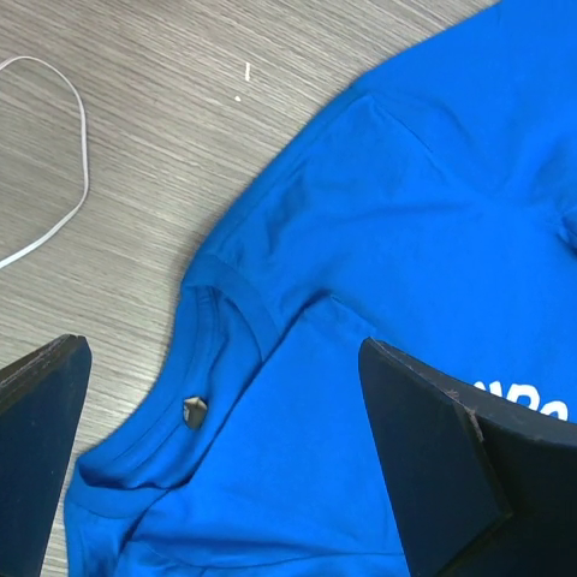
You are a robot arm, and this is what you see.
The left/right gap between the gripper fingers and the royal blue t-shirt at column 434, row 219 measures 139 mm right.
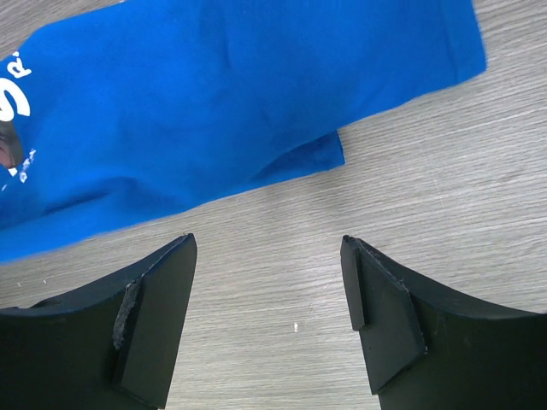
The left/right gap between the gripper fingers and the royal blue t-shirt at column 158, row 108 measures 75 mm left.
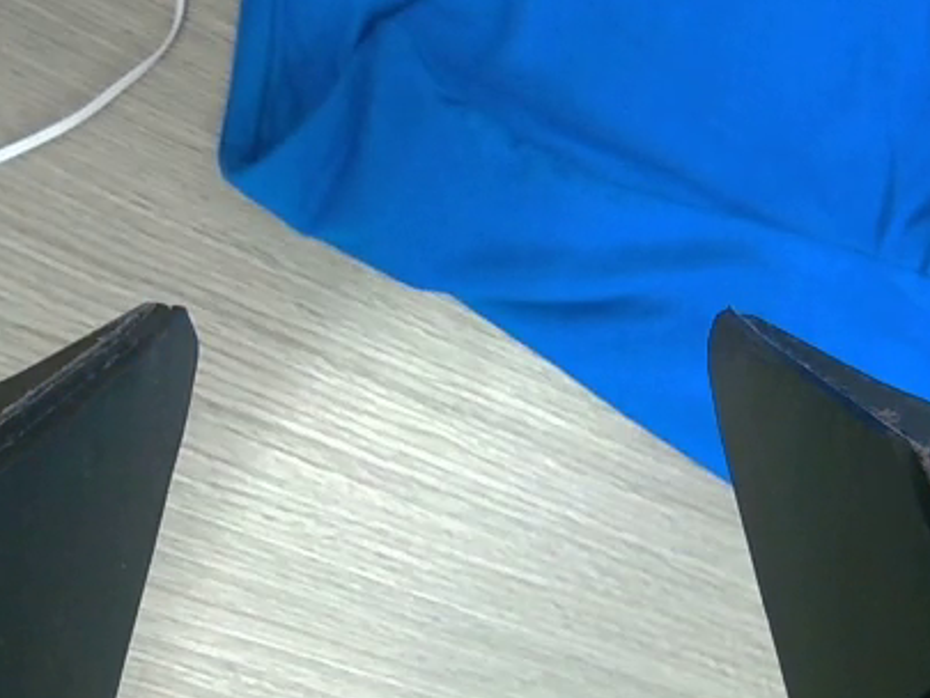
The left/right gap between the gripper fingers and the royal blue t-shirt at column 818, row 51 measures 113 mm right.
